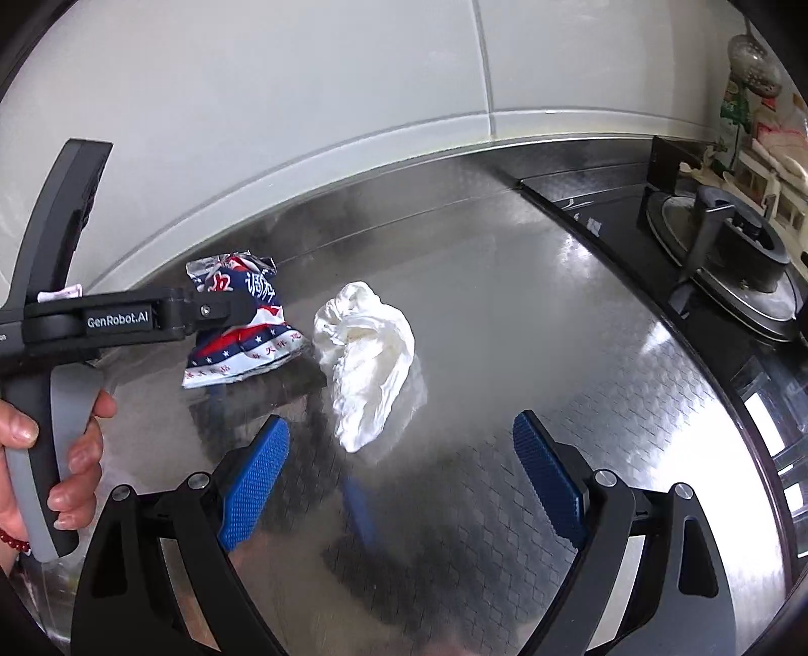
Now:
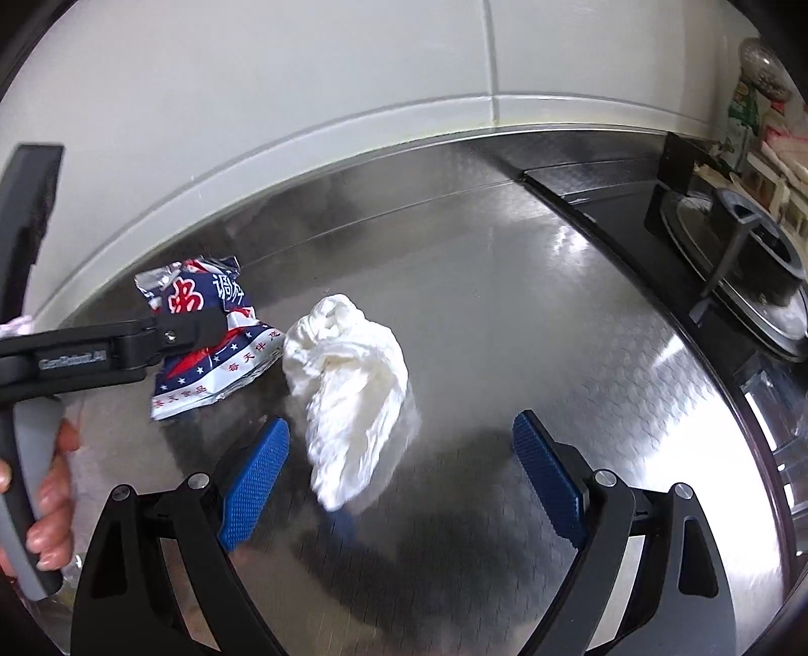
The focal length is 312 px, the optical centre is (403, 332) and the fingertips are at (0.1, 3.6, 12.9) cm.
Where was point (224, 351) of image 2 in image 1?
[249, 342]
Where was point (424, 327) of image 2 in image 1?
[431, 326]
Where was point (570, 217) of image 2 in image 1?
[562, 220]
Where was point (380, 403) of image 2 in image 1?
[392, 365]
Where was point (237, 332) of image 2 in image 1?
[262, 328]
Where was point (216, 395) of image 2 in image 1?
[241, 376]
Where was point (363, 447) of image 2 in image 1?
[378, 400]
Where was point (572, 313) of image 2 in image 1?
[570, 315]
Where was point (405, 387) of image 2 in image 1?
[412, 355]
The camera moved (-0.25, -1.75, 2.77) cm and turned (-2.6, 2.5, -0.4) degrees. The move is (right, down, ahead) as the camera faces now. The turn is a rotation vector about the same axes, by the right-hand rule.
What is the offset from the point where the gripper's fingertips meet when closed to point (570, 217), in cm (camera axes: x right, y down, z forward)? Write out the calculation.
Same point in image 1: (562, 220)
Lens distortion: too large to triangulate
Depth ≈ 20.5 cm
Right of the camera ≈ 13.0 cm
Down from the camera ≈ -8.9 cm
Offset = (right, down, depth) − fingertips = (13.0, -8.9, 20.5) − (0.1, 3.6, 12.9) = (12.9, -12.5, 7.6) cm
Between the fingers? no
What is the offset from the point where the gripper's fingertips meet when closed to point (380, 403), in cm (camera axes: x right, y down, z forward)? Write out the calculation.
Same point in image 1: (392, 365)
Lens distortion: small
Without the rotation = (392, 365) rotated by (2.6, -2.5, 0.4) degrees = (378, 351)
Shift in y = 351 − 403 = -52 px
Pixels from centre = 351 − 332 = 19 px
Depth = (focal length × move down − pixels from centre × move ahead) ÷ shift = (312 × (-1.75) − 19 × 2.77) ÷ (-52) = (-546 − 52.63) ÷ (-52) = -598.63 ÷ (-52) = 11.5 cm
Right of the camera = (x − centre x) × depth ÷ focal length = (380 − 403) × 11.5 ÷ 312 = -0.8 cm
Down from the camera = (y − centre y) × depth ÷ focal length = (403 − 332) × 11.5 ÷ 312 = 2.6 cm
Offset = (right, down, depth) − fingertips = (-0.8, 2.6, 11.5) − (0.1, 3.6, 12.9) = (-0.9, -1.0, -1.4) cm
Between the fingers? maybe
